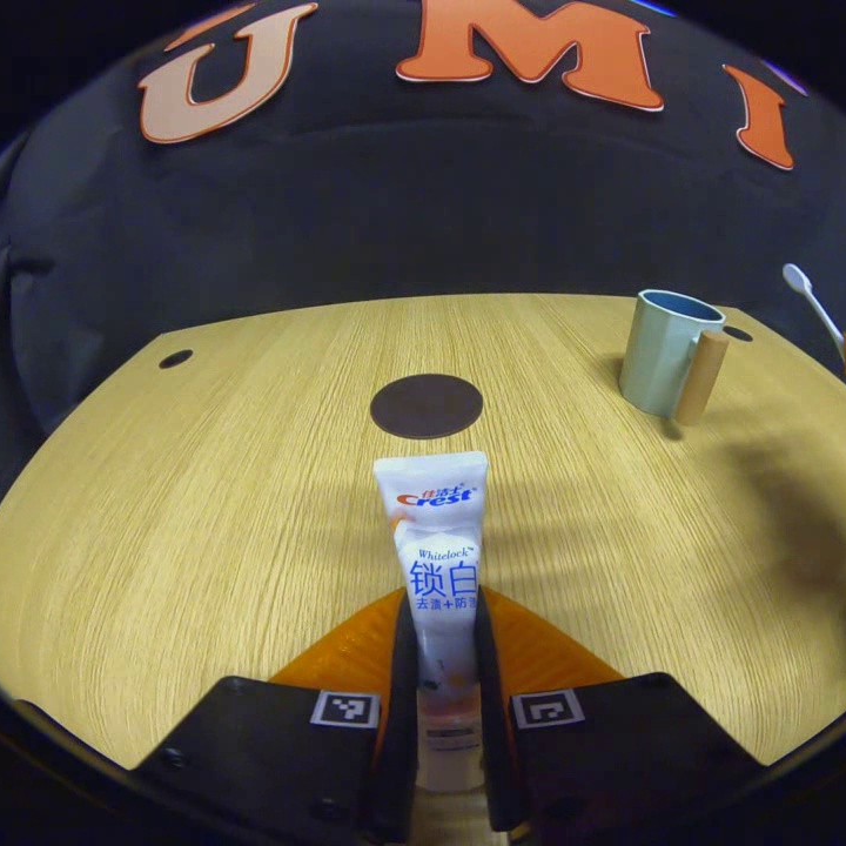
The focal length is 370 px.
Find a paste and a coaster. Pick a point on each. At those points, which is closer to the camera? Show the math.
Paste: pixel (436, 530), depth ≈ 13.7 cm
Coaster: pixel (427, 404), depth ≈ 30.0 cm
Depths: 13.7 < 30.0
Closer: paste
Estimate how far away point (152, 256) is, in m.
0.420
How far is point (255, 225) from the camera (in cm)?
41.8
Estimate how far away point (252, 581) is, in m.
0.175
